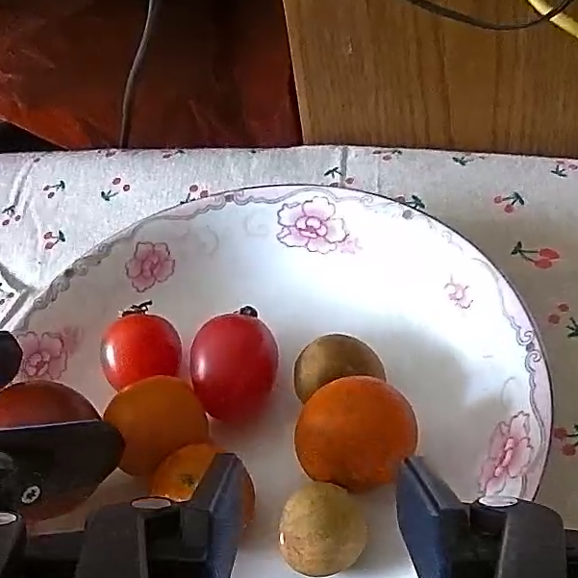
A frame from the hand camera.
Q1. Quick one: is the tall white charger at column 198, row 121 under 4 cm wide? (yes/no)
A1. no tall white charger in view

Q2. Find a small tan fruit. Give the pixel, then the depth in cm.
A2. column 323, row 531, 18 cm

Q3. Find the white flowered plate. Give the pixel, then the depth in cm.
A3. column 395, row 276, 25 cm

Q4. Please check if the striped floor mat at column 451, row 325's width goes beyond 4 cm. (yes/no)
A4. can't see any striped floor mat

